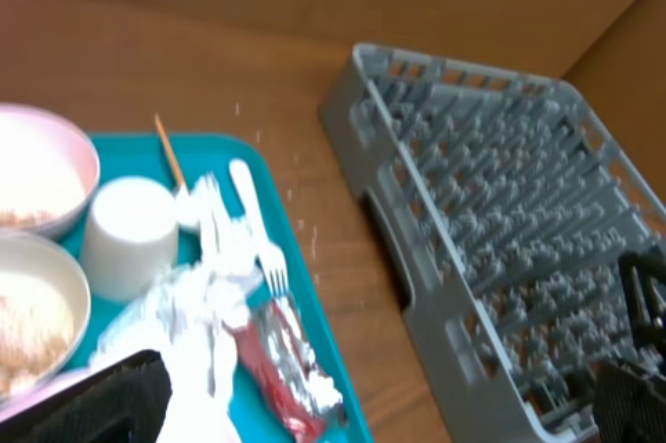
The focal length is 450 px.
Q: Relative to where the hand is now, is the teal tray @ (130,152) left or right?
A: left
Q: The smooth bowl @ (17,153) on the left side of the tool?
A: yep
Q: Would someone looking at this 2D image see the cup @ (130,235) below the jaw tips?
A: nope
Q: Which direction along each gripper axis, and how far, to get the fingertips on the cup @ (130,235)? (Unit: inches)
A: left by 7 inches, down by 3 inches, forward by 8 inches
